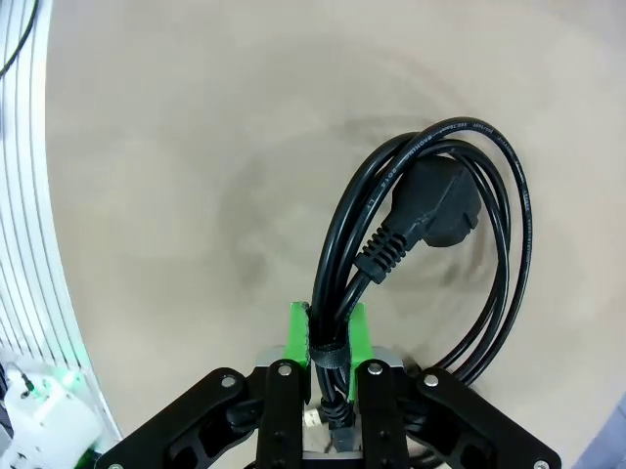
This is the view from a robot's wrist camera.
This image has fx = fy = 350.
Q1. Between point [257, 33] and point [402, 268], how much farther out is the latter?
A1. about 4.9 centimetres

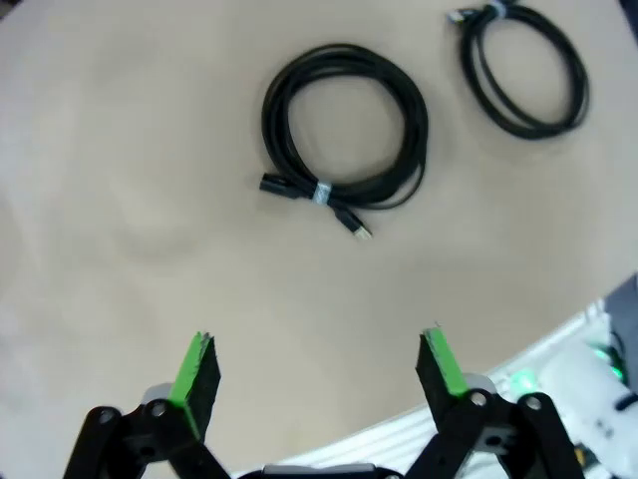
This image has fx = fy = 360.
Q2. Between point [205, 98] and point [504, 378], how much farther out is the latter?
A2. about 23.9 centimetres

